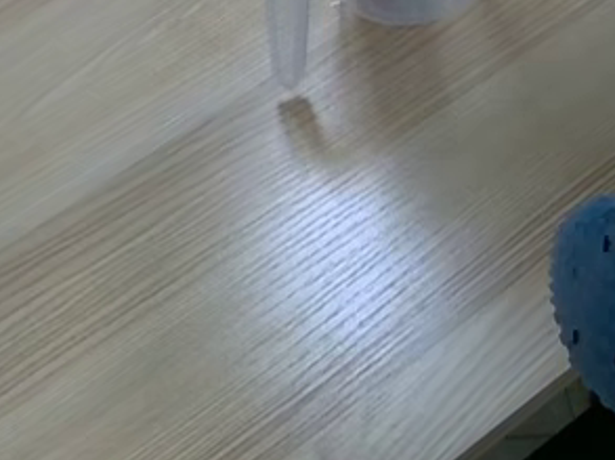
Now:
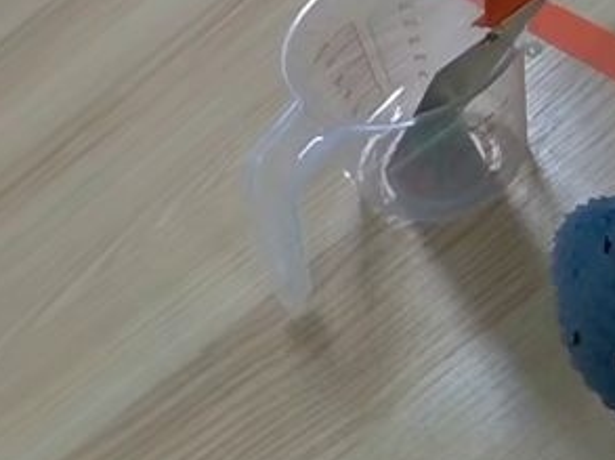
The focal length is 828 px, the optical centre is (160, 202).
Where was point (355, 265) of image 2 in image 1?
[336, 63]
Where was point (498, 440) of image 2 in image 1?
[464, 174]
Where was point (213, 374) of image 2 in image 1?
[206, 143]
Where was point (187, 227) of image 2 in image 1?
[177, 40]
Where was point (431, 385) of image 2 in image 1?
[406, 141]
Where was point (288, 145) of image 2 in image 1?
out of view
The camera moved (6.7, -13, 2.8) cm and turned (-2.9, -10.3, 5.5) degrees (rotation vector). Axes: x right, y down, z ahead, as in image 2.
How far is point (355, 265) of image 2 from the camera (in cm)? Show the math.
Match in image 1: (336, 63)
Lens distortion: small
Without the rotation = (336, 63) rotated by (2.9, 10.3, -5.5) degrees = (485, -14)
Parallax in y = -14 − 265 = -279 px
Pixels from centre = -14 − 202 = -216 px
Depth = (focal length × move down − pixels from centre × move ahead) ÷ parallax = (828 × (-13) − (-216) × 2.8) ÷ (-279) = (-10764 − (-604.8)) ÷ (-279) = -10159.2 ÷ (-279) = 36.4 cm
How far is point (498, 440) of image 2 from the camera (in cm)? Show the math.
Match in image 1: (464, 174)
Lens distortion: small
Without the rotation = (464, 174) rotated by (2.9, 10.3, -5.5) degrees = (642, 88)
Parallax in y = 88 − 440 = -352 px
Pixels from centre = 88 − 202 = -114 px
Depth = (focal length × move down − pixels from centre × move ahead) ÷ parallax = (828 × (-13) − (-114) × 2.8) ÷ (-352) = (-10764 − (-319.2)) ÷ (-352) = -10444.8 ÷ (-352) = 29.7 cm
